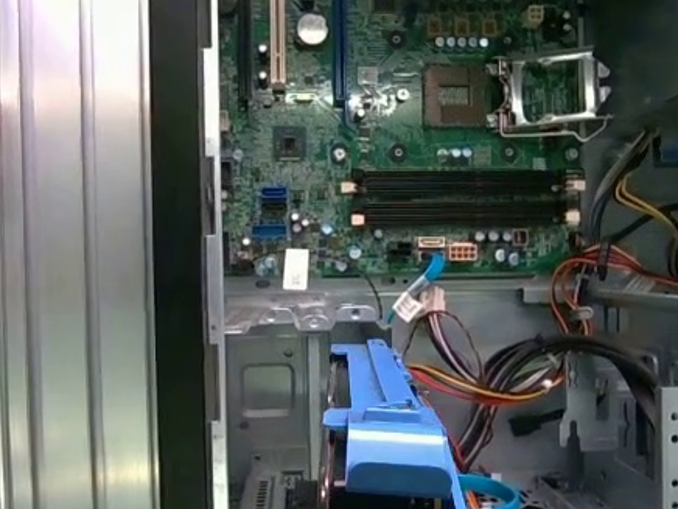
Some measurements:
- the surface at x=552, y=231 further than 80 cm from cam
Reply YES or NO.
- NO
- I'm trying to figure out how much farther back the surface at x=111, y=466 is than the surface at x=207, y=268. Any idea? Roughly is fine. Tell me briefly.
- By about 16 cm.
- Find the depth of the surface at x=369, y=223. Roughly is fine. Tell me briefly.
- Somewhere near 40 cm.
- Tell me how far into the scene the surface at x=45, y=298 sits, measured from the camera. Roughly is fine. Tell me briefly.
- Around 41 cm.
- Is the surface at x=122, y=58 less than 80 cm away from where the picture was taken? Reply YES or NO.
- YES
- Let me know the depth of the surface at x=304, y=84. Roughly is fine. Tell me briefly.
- Looks like 41 cm.
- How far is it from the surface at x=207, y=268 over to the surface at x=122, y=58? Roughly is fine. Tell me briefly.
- ~23 cm
